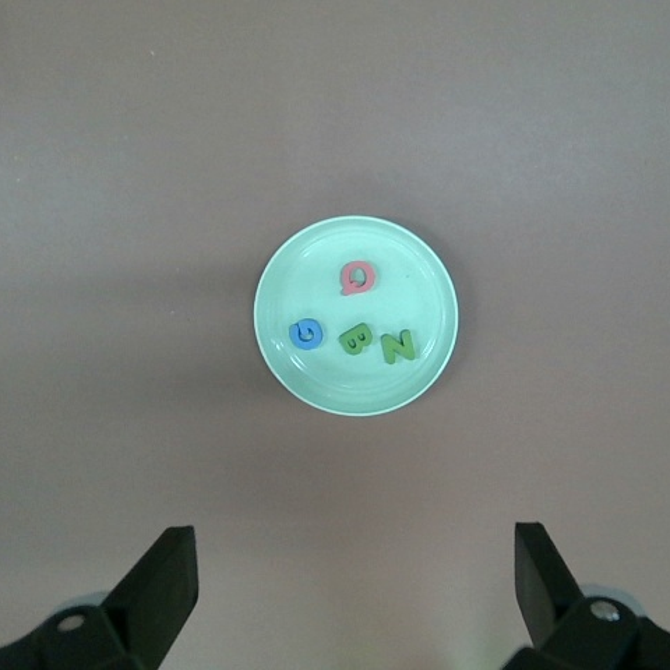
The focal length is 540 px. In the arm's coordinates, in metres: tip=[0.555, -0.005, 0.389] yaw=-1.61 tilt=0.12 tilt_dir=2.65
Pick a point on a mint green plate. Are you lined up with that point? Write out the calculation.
Mint green plate: pixel (411, 296)
Where the gripper would land: (397, 309)
Offset right in the image ≈ 0.013 m
Offset up in the image ≈ 0.014 m
Image right, in the arm's axes = (cos(yaw), sin(yaw)) = (cos(-1.61), sin(-1.61)) = (-0.039, -0.999)
Image up, in the arm's axes = (-sin(yaw), cos(yaw)) = (0.999, -0.039)
Move = offset right · image right + offset up · image up = 0.013 · (-0.039, -0.999) + 0.014 · (0.999, -0.039) = (0.013, -0.014) m
New position = tip + move = (0.555, -0.005) + (0.013, -0.014) = (0.568, -0.019) m
Length of the move = √(0.013² + (-0.014)²) = 0.019 m
Lined up (within 0.02 m)? 0.019 < 0.02, so yes
